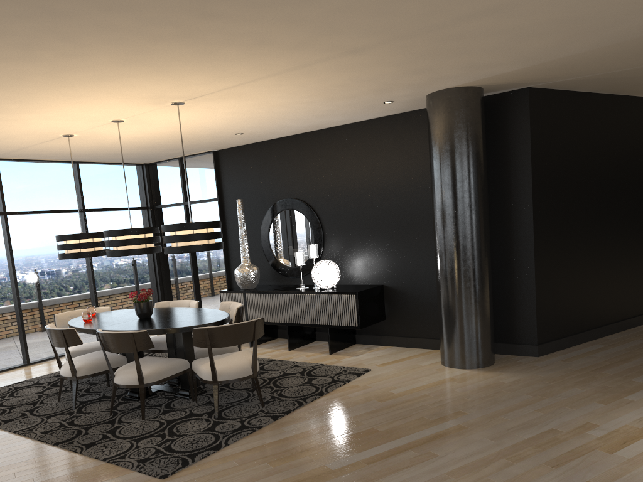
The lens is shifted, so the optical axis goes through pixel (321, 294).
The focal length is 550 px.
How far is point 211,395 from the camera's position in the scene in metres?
5.37

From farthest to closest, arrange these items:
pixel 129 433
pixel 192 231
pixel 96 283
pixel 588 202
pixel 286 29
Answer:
pixel 96 283
pixel 588 202
pixel 192 231
pixel 129 433
pixel 286 29

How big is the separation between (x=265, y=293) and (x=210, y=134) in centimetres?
206

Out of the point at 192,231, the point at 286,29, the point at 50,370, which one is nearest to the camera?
the point at 286,29

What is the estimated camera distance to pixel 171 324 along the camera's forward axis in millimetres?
5083

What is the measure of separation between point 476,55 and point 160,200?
603 centimetres

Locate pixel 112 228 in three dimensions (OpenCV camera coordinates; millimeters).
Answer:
(-3197, -1010, 8487)

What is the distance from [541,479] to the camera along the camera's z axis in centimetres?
324

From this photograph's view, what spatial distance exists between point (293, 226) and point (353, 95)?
2514mm

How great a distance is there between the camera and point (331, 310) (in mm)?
6535

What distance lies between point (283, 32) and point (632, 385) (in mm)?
3944

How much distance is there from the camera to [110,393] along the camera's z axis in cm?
572

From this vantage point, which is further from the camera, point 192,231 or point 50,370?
point 50,370

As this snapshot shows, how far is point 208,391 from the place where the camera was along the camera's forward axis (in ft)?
18.1

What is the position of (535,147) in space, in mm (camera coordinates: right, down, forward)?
(2159, -1480, 5581)

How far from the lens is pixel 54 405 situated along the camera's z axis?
544cm

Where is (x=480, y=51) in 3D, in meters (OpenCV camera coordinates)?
(1.17, -1.79, 4.08)

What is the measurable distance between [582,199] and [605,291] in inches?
45.1

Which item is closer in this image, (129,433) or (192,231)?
(129,433)

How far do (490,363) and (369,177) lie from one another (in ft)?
8.55

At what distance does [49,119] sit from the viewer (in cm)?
514

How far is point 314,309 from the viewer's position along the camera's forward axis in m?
6.68

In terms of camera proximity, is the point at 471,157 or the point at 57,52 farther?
the point at 471,157
